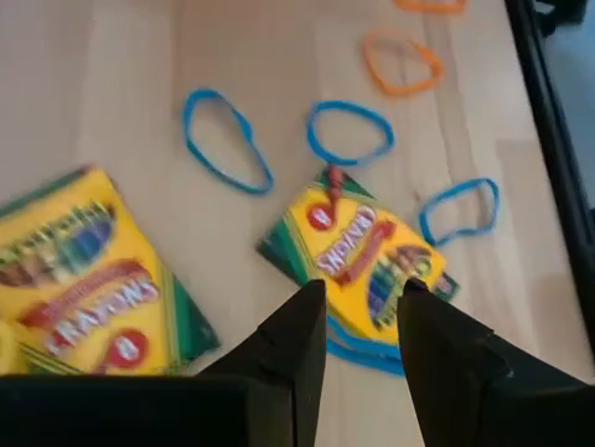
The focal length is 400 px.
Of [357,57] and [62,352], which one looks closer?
[62,352]

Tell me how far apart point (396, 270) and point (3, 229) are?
0.657 feet

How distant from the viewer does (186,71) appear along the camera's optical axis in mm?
255

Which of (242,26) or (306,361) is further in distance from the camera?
(242,26)

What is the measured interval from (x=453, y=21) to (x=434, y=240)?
19.8 centimetres

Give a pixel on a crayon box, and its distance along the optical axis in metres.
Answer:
(357, 258), 0.231 metres

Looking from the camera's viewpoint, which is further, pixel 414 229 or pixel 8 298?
pixel 414 229

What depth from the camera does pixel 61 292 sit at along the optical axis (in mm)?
186

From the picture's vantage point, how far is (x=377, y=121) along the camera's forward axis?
0.911ft

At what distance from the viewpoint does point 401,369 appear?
0.729 feet

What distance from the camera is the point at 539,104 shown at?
0.323 meters

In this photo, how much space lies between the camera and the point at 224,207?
9.20 inches

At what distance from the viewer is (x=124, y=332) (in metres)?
0.187

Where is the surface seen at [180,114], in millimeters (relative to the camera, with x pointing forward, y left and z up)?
(245, 70, 65)

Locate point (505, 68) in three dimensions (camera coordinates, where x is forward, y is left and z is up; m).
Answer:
(0.327, -0.175, 0.130)

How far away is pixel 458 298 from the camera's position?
25.2 cm

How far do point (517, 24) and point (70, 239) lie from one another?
1.277ft

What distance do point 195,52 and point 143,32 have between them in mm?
33
